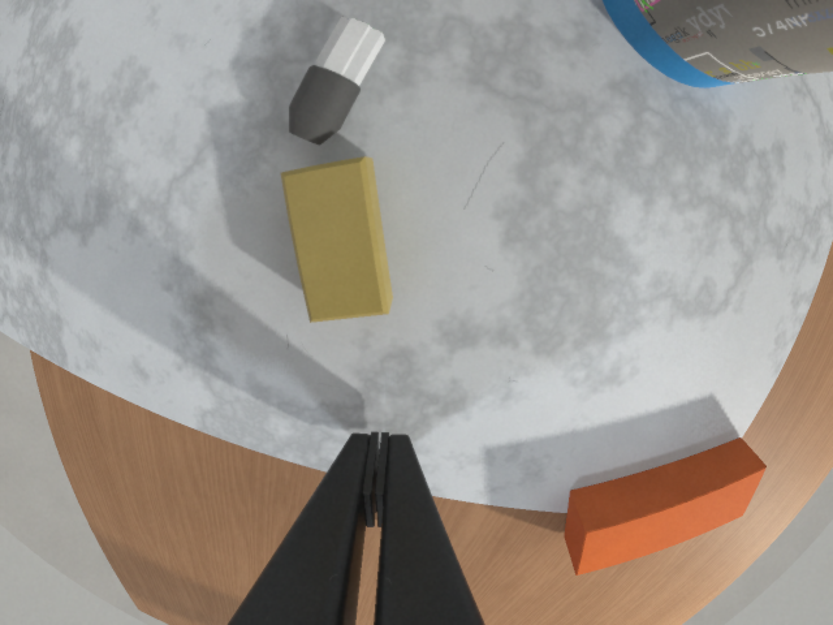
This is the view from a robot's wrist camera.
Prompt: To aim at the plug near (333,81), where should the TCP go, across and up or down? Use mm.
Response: 8 mm to the left, 109 mm up

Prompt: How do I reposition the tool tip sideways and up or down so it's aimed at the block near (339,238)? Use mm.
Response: 7 mm to the left, 70 mm up

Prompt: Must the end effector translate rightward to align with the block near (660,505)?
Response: yes

